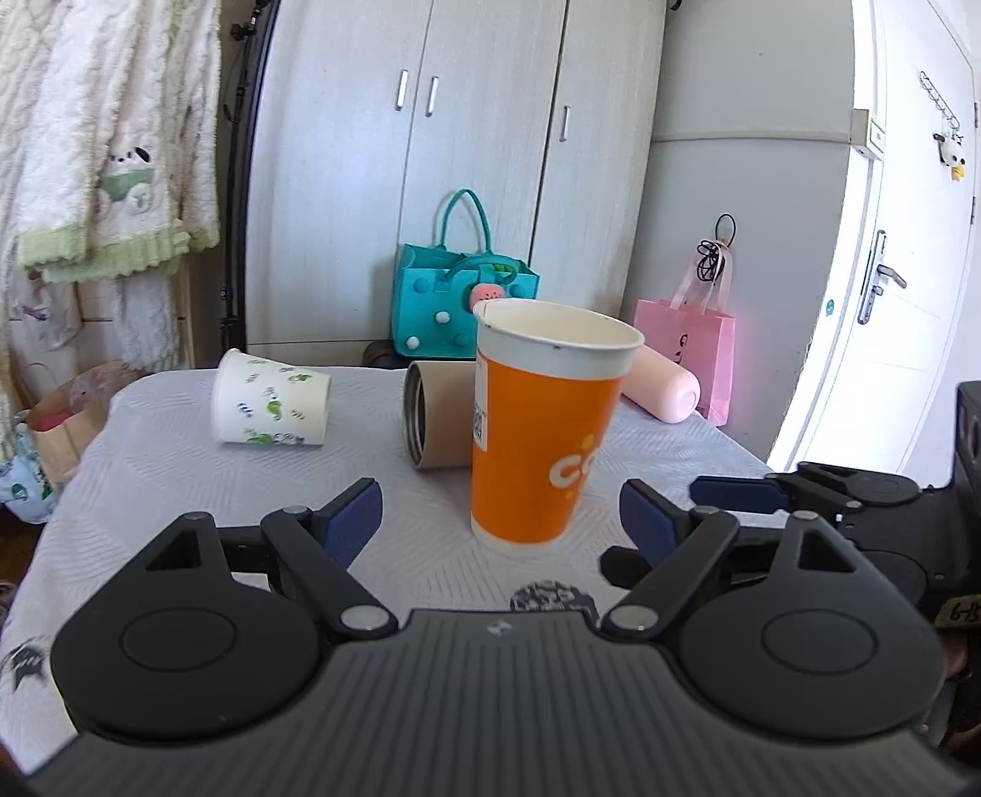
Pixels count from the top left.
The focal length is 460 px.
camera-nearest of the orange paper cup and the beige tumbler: orange paper cup
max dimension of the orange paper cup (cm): 13
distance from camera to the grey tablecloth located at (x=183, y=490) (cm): 24
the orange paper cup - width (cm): 7
